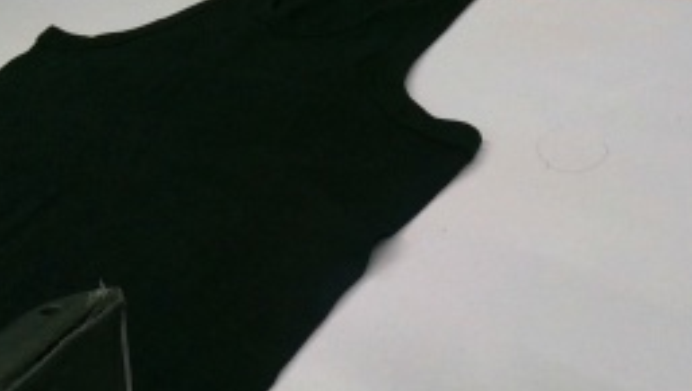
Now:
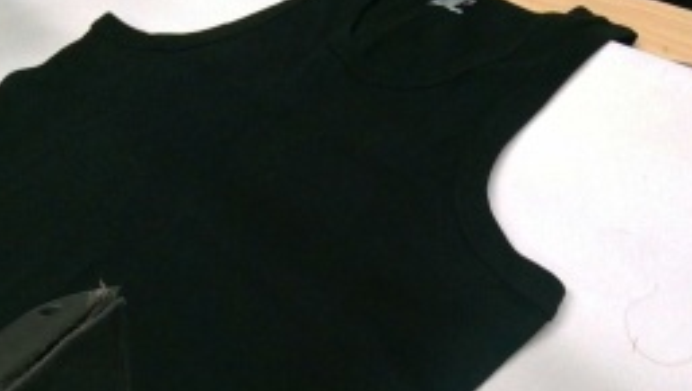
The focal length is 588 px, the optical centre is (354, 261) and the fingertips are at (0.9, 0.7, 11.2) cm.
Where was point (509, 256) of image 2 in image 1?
[431, 122]
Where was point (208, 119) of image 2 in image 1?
[151, 82]
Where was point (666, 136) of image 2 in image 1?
[553, 30]
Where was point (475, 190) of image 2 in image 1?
[394, 86]
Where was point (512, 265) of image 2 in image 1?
[435, 127]
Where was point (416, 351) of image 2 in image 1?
[356, 198]
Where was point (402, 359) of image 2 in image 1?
[345, 205]
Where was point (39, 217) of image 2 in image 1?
out of view
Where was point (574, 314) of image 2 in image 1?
[492, 155]
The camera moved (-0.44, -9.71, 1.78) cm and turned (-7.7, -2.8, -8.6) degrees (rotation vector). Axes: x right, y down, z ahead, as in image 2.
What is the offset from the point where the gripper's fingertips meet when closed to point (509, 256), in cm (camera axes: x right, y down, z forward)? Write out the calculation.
In image 1: (431, 122)
Lens distortion: small
Without the rotation = (431, 122) rotated by (7.7, 2.8, 8.6) degrees = (491, 50)
Parallax in y = 50 - 256 = -206 px
Pixels from centre = 50 - 261 = -211 px
Depth = (focal length * move down - pixels from centre * move ahead) / parallax = (588 * (-9.71) - (-211) * 1.78) / (-206) = (-5709.48 - (-375.58)) / (-206) = -5333.9 / (-206) = 25.9 cm
Right of the camera = (x - centre x) * depth / focal length = (509 - 354) * 25.9 / 588 = 6.8 cm
Down from the camera = (y - centre y) * depth / focal length = (256 - 261) * 25.9 / 588 = -0.2 cm
Offset = (right, down, depth) - fingertips = (6.8, -0.2, 25.9) - (0.9, 0.7, 11.2) = (5.9, -0.9, 14.7) cm
If I closed now, would that point be between the fingertips? no
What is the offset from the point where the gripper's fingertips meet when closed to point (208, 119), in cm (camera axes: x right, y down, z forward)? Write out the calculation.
In image 1: (151, 82)
Lens distortion: small
Without the rotation = (151, 82) rotated by (7.7, 2.8, 8.6) degrees = (208, -33)
Parallax in y = -33 - 119 = -152 px
Pixels from centre = -33 - 261 = -294 px
Depth = (focal length * move down - pixels from centre * move ahead) / parallax = (588 * (-9.71) - (-294) * 1.78) / (-152) = (-5709.48 - (-523.32)) / (-152) = -5186.16 / (-152) = 34.1 cm
Right of the camera = (x - centre x) * depth / focal length = (208 - 354) * 34.1 / 588 = -8.5 cm
Down from the camera = (y - centre y) * depth / focal length = (119 - 261) * 34.1 / 588 = -8.2 cm
Offset = (right, down, depth) - fingertips = (-8.5, -8.2, 34.1) - (0.9, 0.7, 11.2) = (-9.4, -8.9, 22.9) cm
If I closed now, would that point be between the fingertips? no
